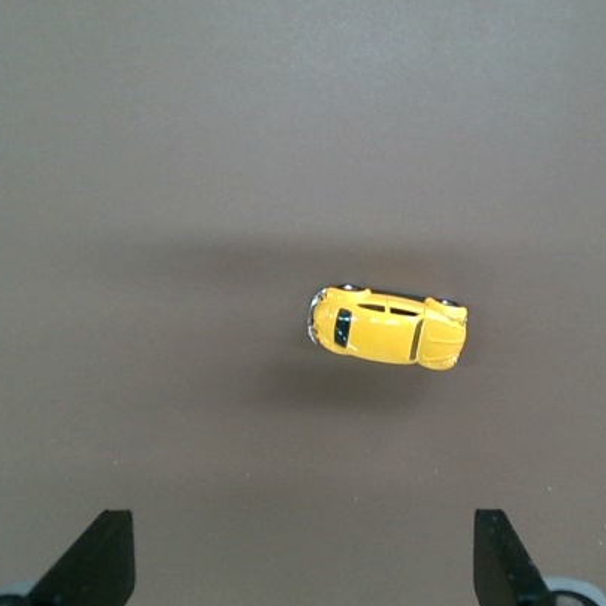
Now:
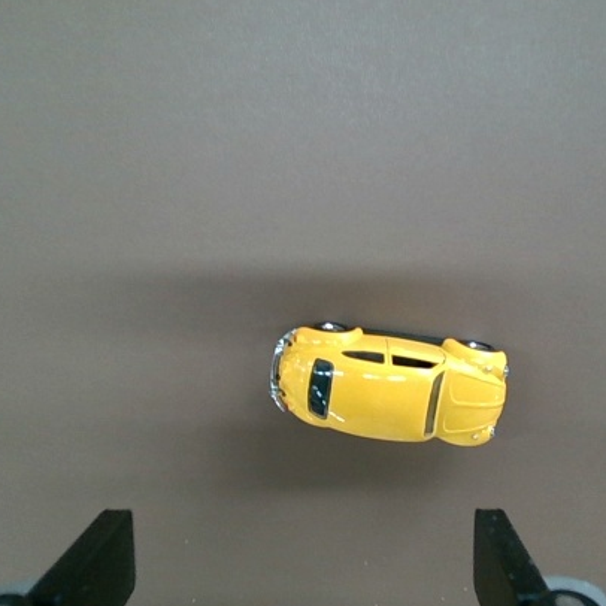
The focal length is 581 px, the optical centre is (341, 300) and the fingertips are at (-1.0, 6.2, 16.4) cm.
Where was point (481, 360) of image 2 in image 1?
[449, 312]
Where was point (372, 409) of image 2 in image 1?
[376, 343]
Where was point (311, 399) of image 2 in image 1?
[335, 335]
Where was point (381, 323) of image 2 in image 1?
[383, 286]
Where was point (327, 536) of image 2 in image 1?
[340, 432]
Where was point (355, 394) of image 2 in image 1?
[365, 333]
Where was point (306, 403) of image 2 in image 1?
[332, 338]
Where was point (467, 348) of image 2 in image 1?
[440, 304]
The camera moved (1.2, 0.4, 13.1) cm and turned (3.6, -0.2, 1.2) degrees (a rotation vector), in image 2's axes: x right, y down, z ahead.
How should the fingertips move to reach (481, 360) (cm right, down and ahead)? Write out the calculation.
Same point in image 1: (449, 312)
Lens distortion: small
Without the rotation = (449, 312) rotated by (-3.6, 0.2, -1.2) degrees = (452, 346)
Parallax in x = 452 - 481 = -29 px
Pixels from centre = 452 - 341 = 111 px
Depth = (focal length * move right - pixels from centre * move ahead) / parallax = (581 * 1.2 - 111 * 13.1) / (-29) = (697.2 - 1454.1) / (-29) = -756.9 / (-29) = 26.1 cm
Right of the camera = (x - centre x) * depth / focal length = (481 - 341) * 26.1 / 581 = 6.3 cm
Down from the camera = (y - centre y) * depth / focal length = (360 - 300) * 26.1 / 581 = 2.7 cm
From the fingertips = (right, down, depth) - fingertips = (6.3, 2.7, 26.1) - (-1.0, 6.2, 16.4) = (7.3, -3.5, 9.7) cm
Between the fingers? no
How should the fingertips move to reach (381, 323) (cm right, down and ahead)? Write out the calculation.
Same point in image 1: (383, 286)
Lens distortion: small
Without the rotation = (383, 286) rotated by (-3.6, 0.2, -1.2) degrees = (385, 322)
Parallax in x = 385 - 381 = 4 px, too small to triangulate
Estimated depth ~ 27.7 cm
Right of the camera = (x - centre x) * depth / focal length = (381 - 341) * 27.7 / 581 = 1.9 cm
Down from the camera = (y - centre y) * depth / focal length = (323 - 300) * 27.7 / 581 = 1.1 cm
From the fingertips = (right, down, depth) - fingertips = (1.9, 1.1, 27.7) - (-1.0, 6.2, 16.4) = (2.9, -5.1, 11.3) cm
Between the fingers? no
